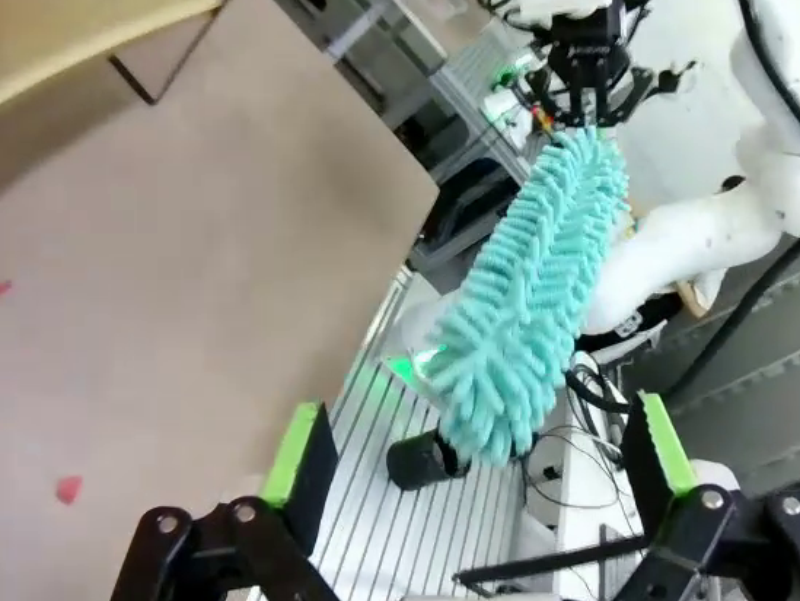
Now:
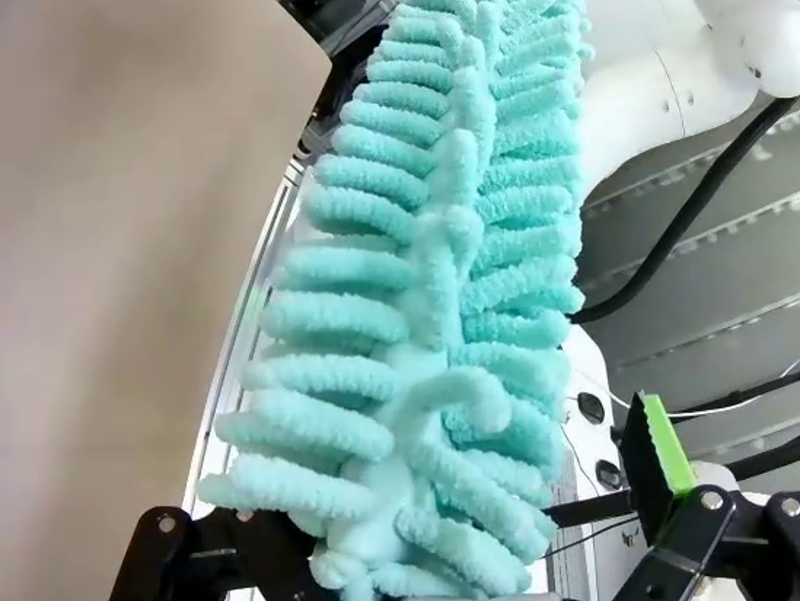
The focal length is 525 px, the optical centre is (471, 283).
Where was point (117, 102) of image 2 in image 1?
[268, 205]
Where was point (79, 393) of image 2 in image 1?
[226, 404]
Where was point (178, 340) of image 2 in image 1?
[304, 385]
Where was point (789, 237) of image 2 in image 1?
out of view
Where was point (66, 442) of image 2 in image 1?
[210, 436]
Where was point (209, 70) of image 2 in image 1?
[338, 189]
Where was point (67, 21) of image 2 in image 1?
[228, 135]
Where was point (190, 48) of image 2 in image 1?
[323, 169]
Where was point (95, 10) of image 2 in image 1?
[249, 130]
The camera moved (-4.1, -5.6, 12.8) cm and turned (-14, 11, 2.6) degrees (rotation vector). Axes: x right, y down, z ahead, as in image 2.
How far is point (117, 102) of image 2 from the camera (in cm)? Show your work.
In image 1: (268, 205)
Lens distortion: too large to triangulate
Depth ≈ 40.7 cm
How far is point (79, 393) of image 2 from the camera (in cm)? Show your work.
In image 1: (226, 404)
Lens distortion: too large to triangulate
Depth ≈ 29.0 cm
